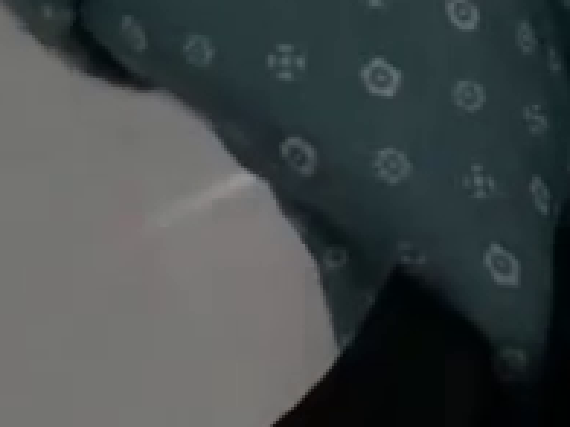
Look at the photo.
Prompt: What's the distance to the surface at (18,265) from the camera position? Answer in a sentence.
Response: The distance between the lens and the surface at (18,265) is 16.8 cm.

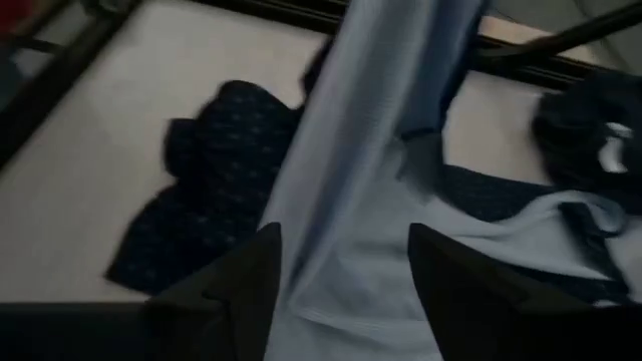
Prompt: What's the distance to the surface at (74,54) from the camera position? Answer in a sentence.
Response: The distance between the lens and the surface at (74,54) is 33.3 cm.

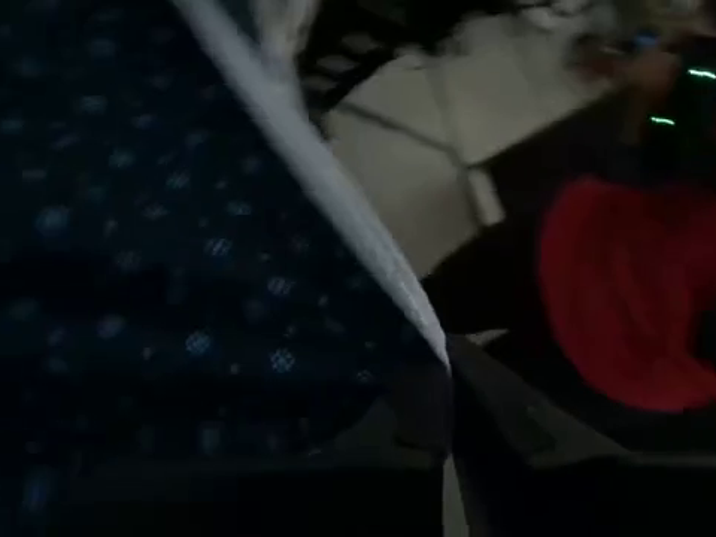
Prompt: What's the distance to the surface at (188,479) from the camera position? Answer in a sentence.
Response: The distance between the lens and the surface at (188,479) is 3.6 cm.

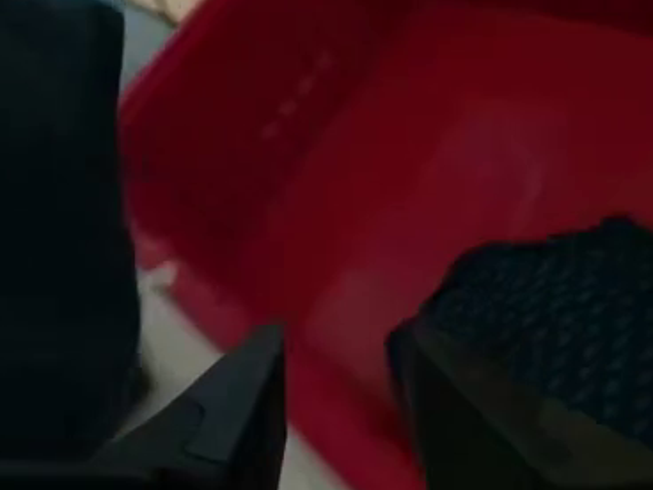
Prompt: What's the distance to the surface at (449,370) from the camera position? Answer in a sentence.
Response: The distance between the lens and the surface at (449,370) is 8.7 cm.

